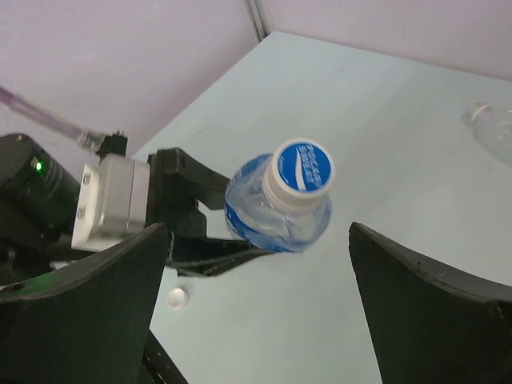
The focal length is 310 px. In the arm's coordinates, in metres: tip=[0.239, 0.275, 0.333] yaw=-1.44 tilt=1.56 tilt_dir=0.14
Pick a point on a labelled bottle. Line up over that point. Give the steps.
Labelled bottle: pixel (278, 208)
Going straight down, the gripper lands at: (334, 357)
Error right in the picture ≈ 0.009 m (measured in the arm's xy plane; from this camera angle, the point appears left of the landing spot)
Error up in the picture ≈ 0.015 m
Picture right, in the arm's axes = (cos(yaw), sin(yaw)) = (cos(-1.44), sin(-1.44)) = (0.130, -0.991)
Picture up, in the arm's axes = (-sin(yaw), cos(yaw)) = (0.991, 0.130)
Move = error right × picture right + error up × picture up = 0.009 × (0.130, -0.991) + 0.015 × (0.991, 0.130) = (0.016, -0.007) m
Target = tip + move = (0.239, 0.275) + (0.016, -0.007) = (0.255, 0.268) m
Length of the move = √(0.016² + (-0.007)²) = 0.017 m
Already lined up (within 0.02 m)? 0.017 < 0.02, so yes
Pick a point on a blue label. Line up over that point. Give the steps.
Blue label: pixel (305, 167)
Going straight down, the gripper lands at: (334, 357)
Error right in the picture ≈ 0.028 m (measured in the arm's xy plane; from this camera angle, the point appears left of the landing spot)
Error up in the picture ≈ 0.016 m
Picture right, in the arm's axes = (cos(yaw), sin(yaw)) = (cos(-1.44), sin(-1.44)) = (0.130, -0.991)
Picture up, in the arm's axes = (-sin(yaw), cos(yaw)) = (0.991, 0.130)
Move = error right × picture right + error up × picture up = 0.028 × (0.130, -0.991) + 0.016 × (0.991, 0.130) = (0.019, -0.026) m
Target = tip + move = (0.239, 0.275) + (0.019, -0.026) = (0.258, 0.249) m
Length of the move = √(0.019² + (-0.026)²) = 0.032 m
Already lined up (within 0.02 m)? 0.032 ≥ 0.02, so no
